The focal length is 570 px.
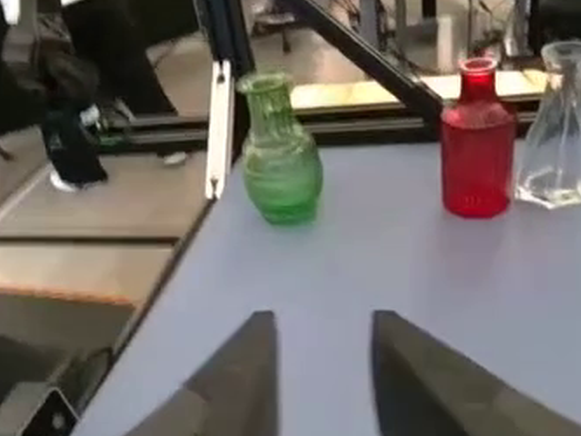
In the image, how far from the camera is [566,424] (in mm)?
65

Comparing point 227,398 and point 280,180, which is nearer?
point 227,398

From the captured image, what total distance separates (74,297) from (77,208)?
836 millimetres

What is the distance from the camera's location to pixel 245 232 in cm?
53.4

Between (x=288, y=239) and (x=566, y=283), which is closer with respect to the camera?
(x=566, y=283)

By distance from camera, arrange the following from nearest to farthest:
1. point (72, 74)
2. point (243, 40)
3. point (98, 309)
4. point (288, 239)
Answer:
point (288, 239) → point (243, 40) → point (72, 74) → point (98, 309)

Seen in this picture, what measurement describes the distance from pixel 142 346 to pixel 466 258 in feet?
0.85

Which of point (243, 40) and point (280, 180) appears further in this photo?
point (243, 40)

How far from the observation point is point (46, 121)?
28.78 inches

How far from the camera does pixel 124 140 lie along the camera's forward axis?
0.73 m

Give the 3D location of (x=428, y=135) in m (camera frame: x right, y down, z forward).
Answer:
(0.148, -0.089, 0.626)

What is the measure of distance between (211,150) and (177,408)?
571mm

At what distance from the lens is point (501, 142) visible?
463 mm

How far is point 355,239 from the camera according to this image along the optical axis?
0.50 metres

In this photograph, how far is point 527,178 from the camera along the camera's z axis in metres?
0.51

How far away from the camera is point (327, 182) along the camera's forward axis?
589mm

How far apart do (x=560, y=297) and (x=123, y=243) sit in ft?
6.23

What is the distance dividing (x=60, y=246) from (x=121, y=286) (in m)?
0.46

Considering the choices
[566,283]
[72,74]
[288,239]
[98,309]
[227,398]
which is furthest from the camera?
[98,309]

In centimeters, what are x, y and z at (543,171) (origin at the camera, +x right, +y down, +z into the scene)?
(21.9, -4.0, 50.5)

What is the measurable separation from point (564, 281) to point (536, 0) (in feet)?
0.90

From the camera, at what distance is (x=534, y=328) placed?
381 mm

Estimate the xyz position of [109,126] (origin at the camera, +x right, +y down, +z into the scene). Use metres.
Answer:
(-0.245, -0.123, 0.762)
